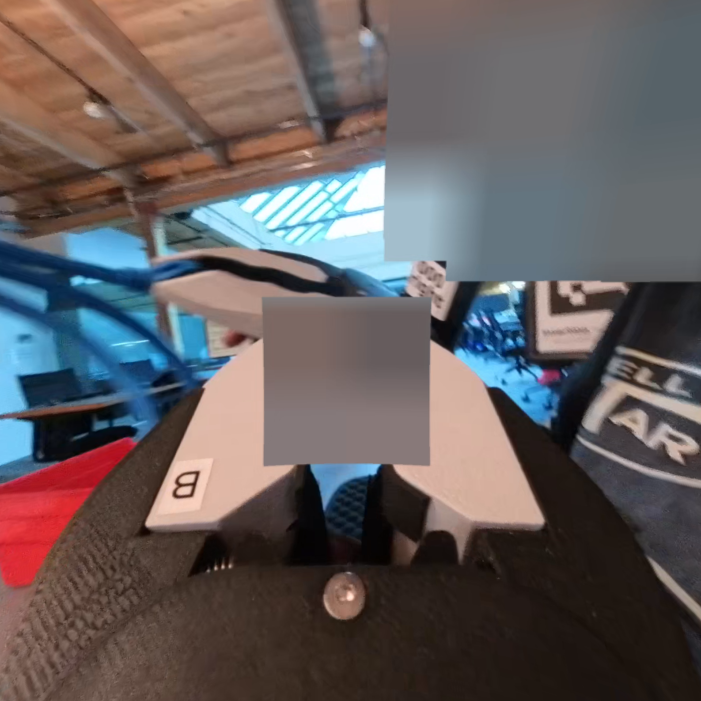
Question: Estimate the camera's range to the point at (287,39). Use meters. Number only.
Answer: 2.657

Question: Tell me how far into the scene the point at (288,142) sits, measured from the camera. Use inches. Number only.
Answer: 169.0

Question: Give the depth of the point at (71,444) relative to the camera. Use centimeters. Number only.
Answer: 227.5

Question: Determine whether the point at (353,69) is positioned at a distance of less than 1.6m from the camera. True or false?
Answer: false

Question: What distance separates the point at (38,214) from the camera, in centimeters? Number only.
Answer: 470.8

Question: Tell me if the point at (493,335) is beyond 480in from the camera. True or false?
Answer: false

